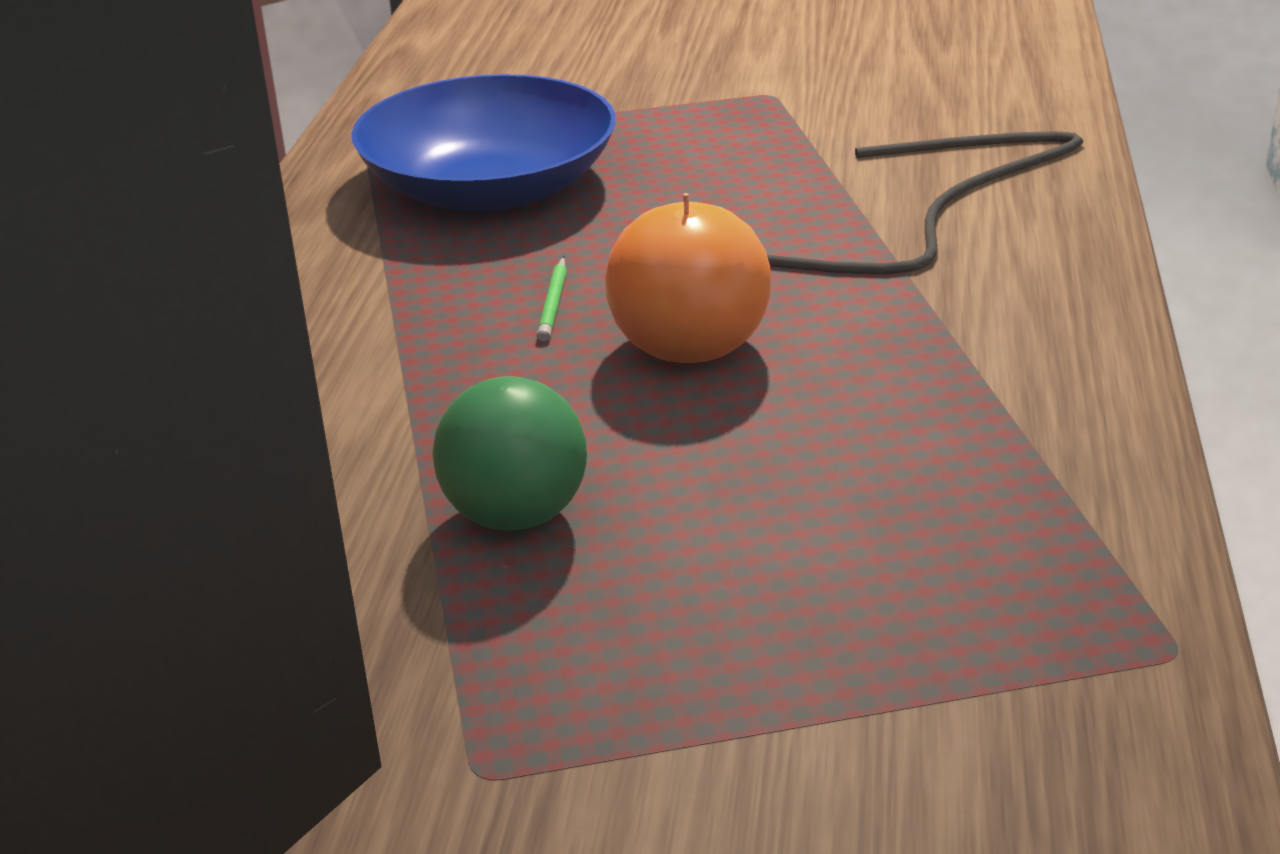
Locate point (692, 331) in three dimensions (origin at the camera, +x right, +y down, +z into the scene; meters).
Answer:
(0.025, -0.046, 0.802)

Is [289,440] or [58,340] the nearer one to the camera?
[58,340]

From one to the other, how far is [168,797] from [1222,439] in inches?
84.32

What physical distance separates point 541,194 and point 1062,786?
1.660 feet

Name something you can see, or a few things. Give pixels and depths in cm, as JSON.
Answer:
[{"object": "ball", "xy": [509, 453], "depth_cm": 68.8}, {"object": "pen", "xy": [552, 302], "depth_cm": 88.6}]

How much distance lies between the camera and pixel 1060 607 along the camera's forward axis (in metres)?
0.67

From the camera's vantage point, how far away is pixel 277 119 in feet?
6.60

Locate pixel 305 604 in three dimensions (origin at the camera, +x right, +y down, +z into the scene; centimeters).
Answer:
(-8.6, 4.6, 42.9)

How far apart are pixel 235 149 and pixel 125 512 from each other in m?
0.08

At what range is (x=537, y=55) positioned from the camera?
1.21 m

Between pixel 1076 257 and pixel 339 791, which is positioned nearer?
pixel 339 791

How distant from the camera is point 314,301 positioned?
2.992ft

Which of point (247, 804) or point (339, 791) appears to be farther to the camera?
point (339, 791)

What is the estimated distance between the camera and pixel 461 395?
712mm

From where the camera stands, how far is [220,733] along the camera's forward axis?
417 millimetres

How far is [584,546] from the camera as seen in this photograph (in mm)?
719

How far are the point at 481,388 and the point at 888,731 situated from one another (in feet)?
0.73

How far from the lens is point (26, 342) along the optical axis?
333 mm
